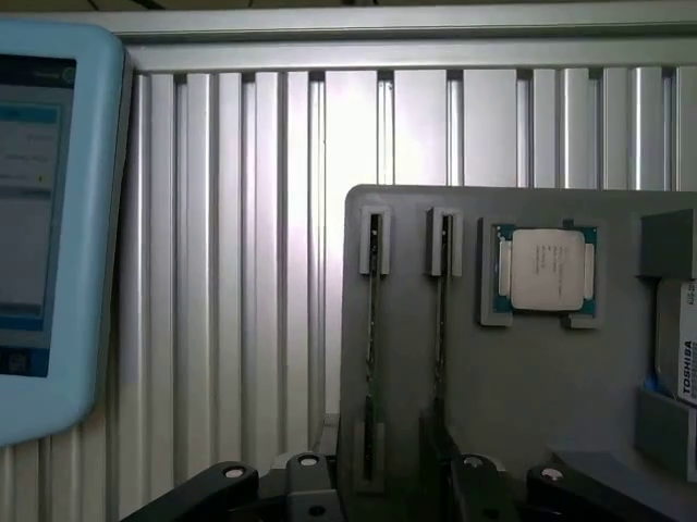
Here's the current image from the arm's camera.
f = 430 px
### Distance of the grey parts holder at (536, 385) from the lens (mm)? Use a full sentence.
The camera sees the grey parts holder at (536, 385) at a depth of 234 mm.

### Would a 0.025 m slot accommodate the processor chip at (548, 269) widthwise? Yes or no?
No.

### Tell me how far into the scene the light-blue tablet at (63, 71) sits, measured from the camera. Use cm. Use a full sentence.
The camera is separated from the light-blue tablet at (63, 71) by 21.9 cm.

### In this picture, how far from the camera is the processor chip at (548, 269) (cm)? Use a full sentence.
Measured from the camera, the processor chip at (548, 269) is 22.0 cm away.

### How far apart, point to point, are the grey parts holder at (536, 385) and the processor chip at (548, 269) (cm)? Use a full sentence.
In the real scene, the grey parts holder at (536, 385) and the processor chip at (548, 269) are separated by 6.5 cm, point to point.

